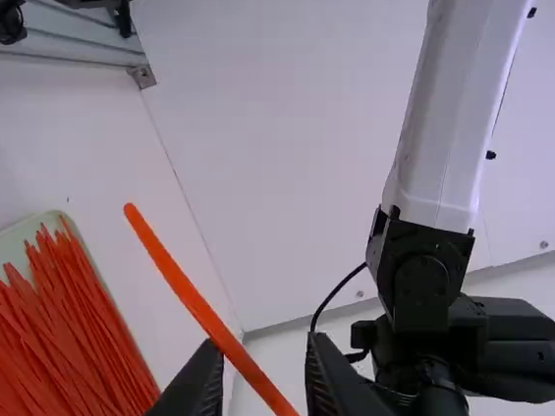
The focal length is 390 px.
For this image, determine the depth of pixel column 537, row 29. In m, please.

The camera is 0.725 meters from pixel column 537, row 29.

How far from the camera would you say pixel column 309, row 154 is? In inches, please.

That's 31.7 inches.

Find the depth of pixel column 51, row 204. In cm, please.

Estimated at 42.5 centimeters.

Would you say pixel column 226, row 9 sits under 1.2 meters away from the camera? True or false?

true

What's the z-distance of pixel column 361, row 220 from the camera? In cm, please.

I'd estimate 84.9 centimeters.

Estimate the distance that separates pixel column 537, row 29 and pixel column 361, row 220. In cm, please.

They're about 47.8 centimeters apart.

